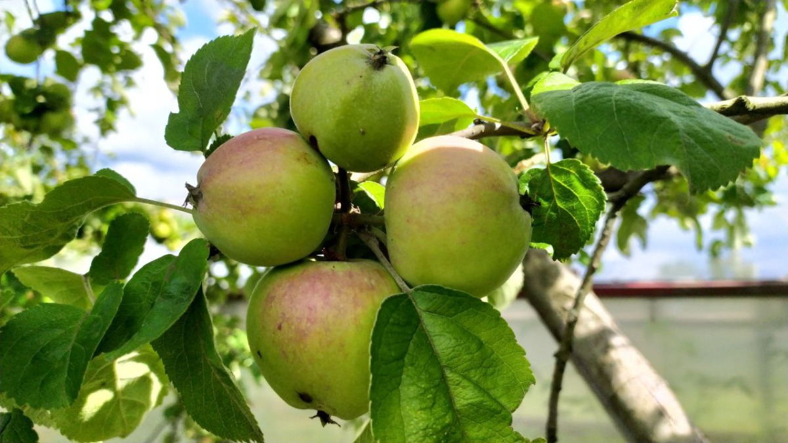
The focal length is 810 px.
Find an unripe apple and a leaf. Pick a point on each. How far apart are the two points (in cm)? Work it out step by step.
Unripe apple: pixel (456, 216), depth ≈ 30.2 cm
Leaf: pixel (651, 130), depth ≈ 28.2 cm
Difference across the image ≈ 7.3 cm
Depth difference = 30.2 - 28.2 = 2.0 cm
Distance = √(difference across the image² + depth difference²) = √(7.3² + 2.0²) = 7.6 cm
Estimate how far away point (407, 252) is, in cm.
30.8
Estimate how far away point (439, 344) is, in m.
0.295
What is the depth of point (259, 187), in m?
0.306
